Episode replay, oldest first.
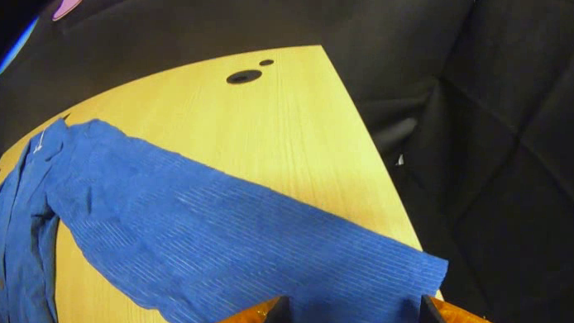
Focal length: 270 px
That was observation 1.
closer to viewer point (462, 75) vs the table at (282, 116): the table at (282, 116)
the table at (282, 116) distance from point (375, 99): 394 mm
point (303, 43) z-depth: 496 mm
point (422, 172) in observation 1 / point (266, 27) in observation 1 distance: 581 mm
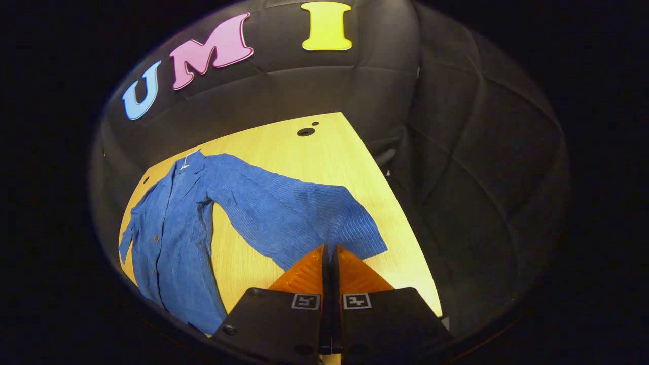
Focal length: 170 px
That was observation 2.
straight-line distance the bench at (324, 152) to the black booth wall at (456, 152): 453 mm
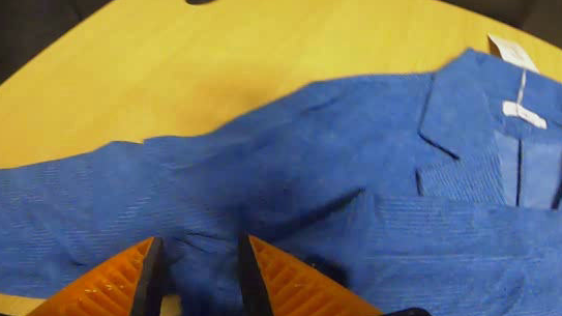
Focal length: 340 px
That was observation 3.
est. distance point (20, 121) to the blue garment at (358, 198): 340 mm
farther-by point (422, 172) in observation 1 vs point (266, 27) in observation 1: 213 mm
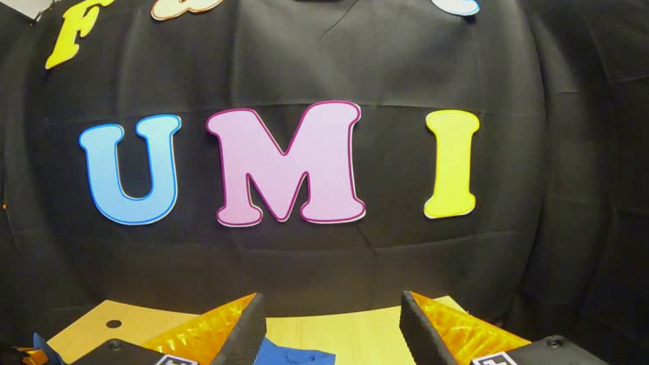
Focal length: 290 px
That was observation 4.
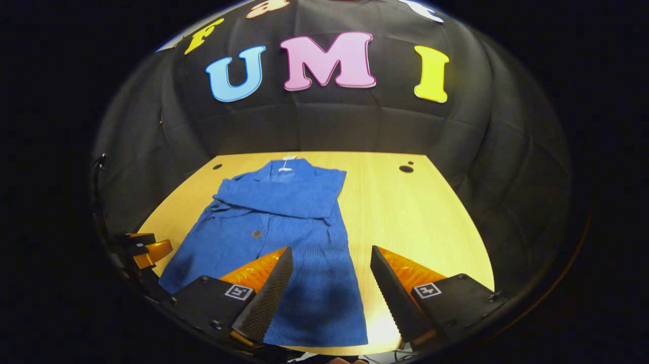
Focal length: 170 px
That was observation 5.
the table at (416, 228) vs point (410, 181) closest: the table at (416, 228)
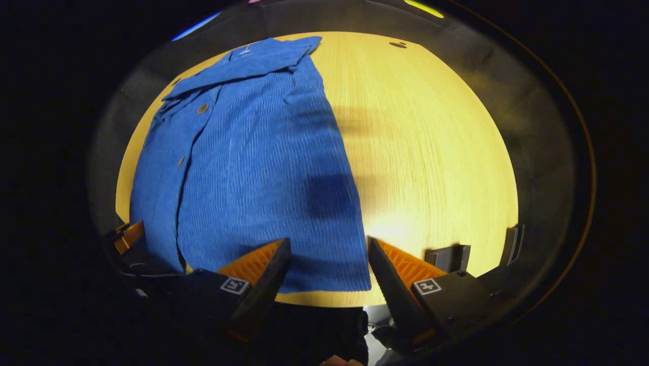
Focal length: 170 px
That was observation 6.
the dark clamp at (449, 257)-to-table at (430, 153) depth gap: 41 mm
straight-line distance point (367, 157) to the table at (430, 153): 82 mm
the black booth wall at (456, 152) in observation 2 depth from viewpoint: 409 mm
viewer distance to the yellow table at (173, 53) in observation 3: 322 mm
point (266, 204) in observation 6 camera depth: 143 mm
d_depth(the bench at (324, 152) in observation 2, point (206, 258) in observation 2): 182 mm
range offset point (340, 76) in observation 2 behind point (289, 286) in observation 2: 335 mm
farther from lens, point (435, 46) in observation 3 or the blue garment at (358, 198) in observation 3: point (435, 46) in observation 3
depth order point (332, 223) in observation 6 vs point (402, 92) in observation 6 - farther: point (402, 92) in observation 6
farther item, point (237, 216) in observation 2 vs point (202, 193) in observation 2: point (202, 193) in observation 2
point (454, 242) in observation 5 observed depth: 262 mm
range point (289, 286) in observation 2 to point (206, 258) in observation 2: 222 mm
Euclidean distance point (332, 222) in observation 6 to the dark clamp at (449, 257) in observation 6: 133 mm
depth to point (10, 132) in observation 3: 263 mm
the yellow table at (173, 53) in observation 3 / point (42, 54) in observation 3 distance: 203 mm
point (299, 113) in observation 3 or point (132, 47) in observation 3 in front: point (299, 113) in observation 3
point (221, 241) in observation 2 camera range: 226 mm
